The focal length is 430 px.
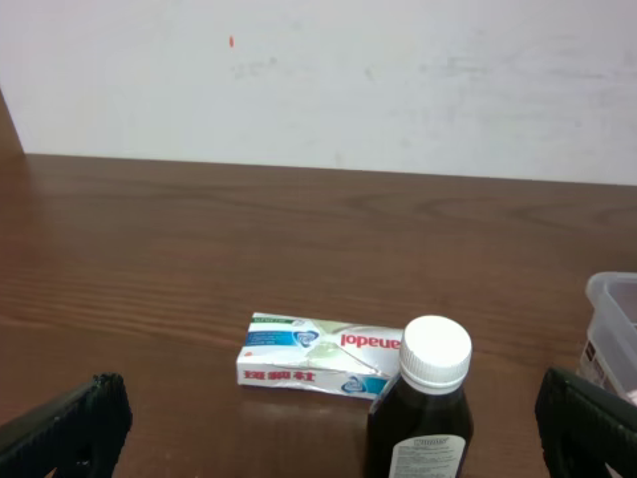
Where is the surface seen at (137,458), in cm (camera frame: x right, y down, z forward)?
(-10.7, 13.0, 25.4)

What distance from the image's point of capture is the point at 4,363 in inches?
12.47

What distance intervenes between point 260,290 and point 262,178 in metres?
0.246

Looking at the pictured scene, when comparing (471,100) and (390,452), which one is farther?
(471,100)

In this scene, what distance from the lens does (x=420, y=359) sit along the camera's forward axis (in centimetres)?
17.8

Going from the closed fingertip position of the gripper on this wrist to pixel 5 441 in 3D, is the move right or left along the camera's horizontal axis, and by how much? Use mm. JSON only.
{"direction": "left", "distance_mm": 47}

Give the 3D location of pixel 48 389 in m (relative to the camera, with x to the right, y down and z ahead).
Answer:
(-0.186, 0.104, 0.296)

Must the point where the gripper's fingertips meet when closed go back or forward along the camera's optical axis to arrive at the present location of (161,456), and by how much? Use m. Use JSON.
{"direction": "forward", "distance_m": 0.161}

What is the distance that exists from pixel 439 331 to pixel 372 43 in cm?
44.7

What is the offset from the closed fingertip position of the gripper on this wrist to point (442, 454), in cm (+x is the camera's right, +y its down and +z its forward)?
(5.9, 6.8, 10.7)

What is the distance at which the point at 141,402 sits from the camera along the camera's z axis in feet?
0.944

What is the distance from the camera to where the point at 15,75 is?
62.1 cm

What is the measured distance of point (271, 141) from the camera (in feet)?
2.034

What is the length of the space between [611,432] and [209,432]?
248 mm

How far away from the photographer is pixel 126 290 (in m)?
0.390

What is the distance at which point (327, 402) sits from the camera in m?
0.287

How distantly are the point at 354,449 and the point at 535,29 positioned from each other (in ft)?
1.651

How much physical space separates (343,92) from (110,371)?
0.429m

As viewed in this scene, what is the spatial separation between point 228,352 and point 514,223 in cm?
35.1

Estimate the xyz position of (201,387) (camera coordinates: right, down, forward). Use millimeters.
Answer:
(-81, 103, 299)

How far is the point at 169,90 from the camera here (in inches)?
23.70

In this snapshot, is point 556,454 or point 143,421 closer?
point 556,454

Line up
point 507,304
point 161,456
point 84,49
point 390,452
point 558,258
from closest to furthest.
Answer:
point 390,452, point 161,456, point 507,304, point 558,258, point 84,49

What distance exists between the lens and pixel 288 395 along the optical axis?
294 millimetres

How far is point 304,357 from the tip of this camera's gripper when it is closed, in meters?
0.192

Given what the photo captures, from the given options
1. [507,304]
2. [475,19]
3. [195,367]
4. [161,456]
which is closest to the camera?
[161,456]

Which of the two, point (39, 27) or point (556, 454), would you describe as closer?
point (556, 454)
